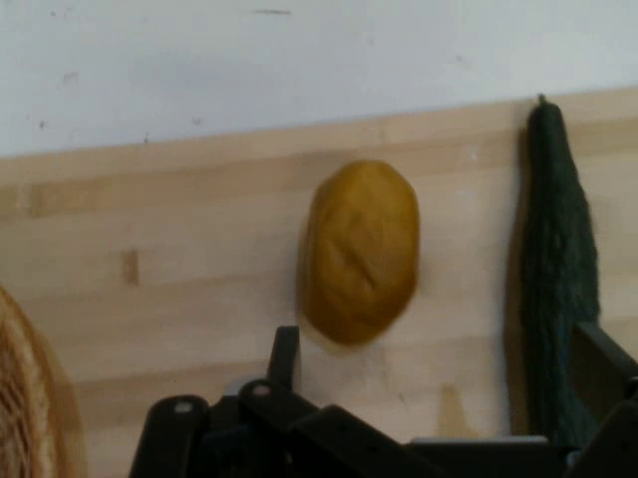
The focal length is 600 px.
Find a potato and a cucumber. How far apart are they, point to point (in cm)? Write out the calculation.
Potato: at (362, 248), depth ≈ 26.8 cm
Cucumber: at (558, 270), depth ≈ 28.3 cm
Offset in the image plane ≈ 9.3 cm
Depth offset = 28.3 - 26.8 = 1.5 cm
Distance = √(offset in the image plane² + depth offset²) = √(9.3² + 1.5²) = 9.4 cm
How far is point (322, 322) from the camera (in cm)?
28.1
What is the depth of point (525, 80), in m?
0.37
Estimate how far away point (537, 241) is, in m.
0.30
